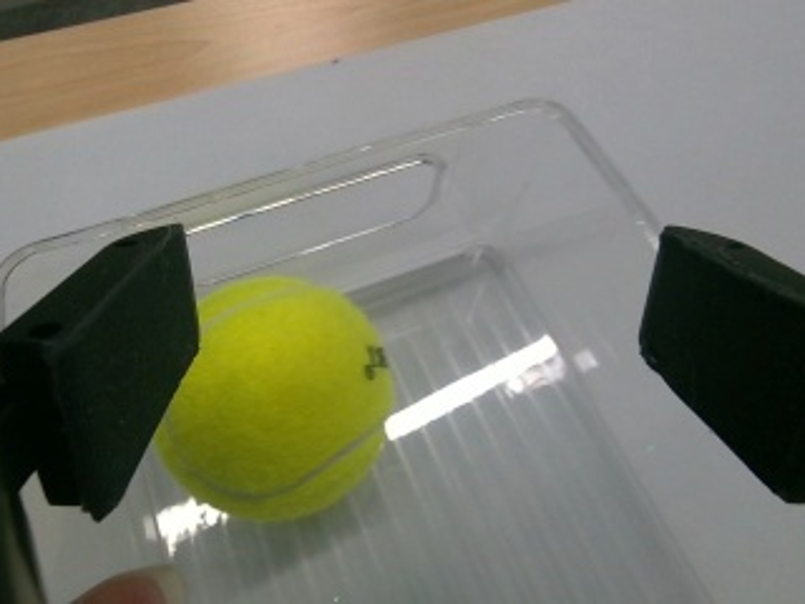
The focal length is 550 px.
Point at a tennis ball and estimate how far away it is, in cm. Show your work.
Position in the image: (277, 398)
Edges: (242, 518), (322, 287)
Apparent size = √((322 − 242)² + (518 − 287)²) = 244 px
True size ≈ 6.1 cm
Distance = focal length × true size / apparent size = 550 × 6.1 / 244 = 13.8 cm
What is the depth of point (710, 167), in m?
0.25
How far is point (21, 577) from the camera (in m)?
0.04
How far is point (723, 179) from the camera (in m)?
0.25
